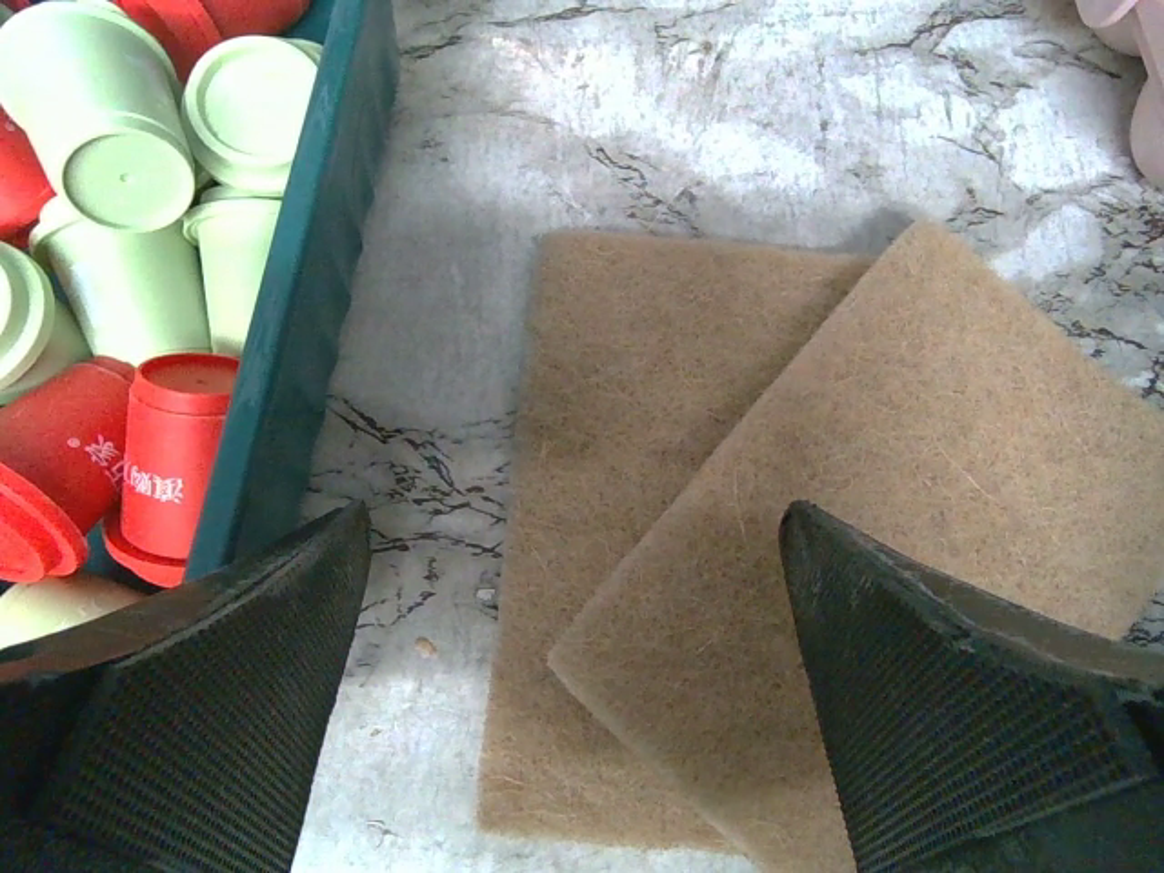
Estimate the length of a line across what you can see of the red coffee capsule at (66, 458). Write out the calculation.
Real span ≈ 4.0 cm
Endpoints: (66, 371), (66, 573)
Span in pixels = 573 − 371 = 202 px
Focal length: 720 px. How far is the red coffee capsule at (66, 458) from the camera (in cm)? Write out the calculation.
Distance = focal length × real span ÷ span in pixels = 720 × 4.0 ÷ 202 = 14.3 cm
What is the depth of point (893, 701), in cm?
9.6
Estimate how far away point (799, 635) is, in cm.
13.9
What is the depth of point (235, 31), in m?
0.176
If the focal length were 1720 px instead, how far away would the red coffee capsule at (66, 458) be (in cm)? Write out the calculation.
Distance = focal length × real span ÷ span in pixels = 1720 × 4.0 ÷ 202 = 34.1 cm
